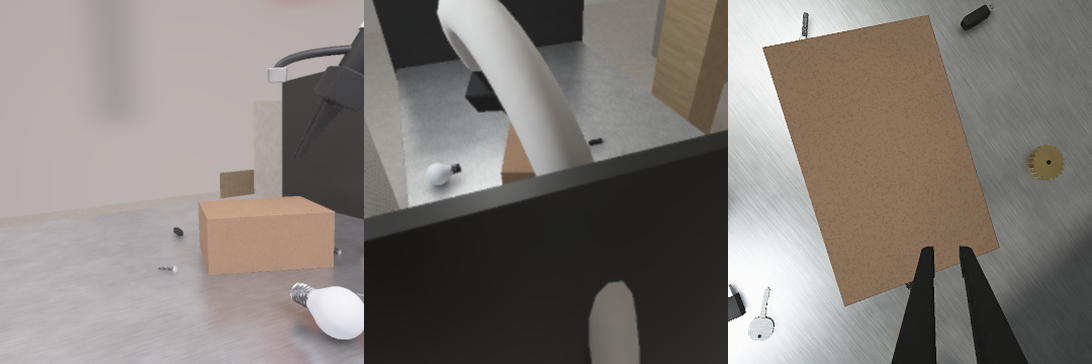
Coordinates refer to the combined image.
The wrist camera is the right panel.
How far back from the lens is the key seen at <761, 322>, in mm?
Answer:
Looks like 287mm.
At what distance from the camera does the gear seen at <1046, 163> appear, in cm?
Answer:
Maybe 32.6cm.
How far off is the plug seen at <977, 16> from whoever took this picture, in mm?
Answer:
The depth is 320mm.
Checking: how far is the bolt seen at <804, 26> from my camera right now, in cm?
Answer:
30.0cm, roughly.
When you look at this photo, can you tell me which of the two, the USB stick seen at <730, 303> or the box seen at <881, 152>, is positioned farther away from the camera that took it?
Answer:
The USB stick.
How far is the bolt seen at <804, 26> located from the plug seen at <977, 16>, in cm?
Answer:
They're about 20.7cm apart.
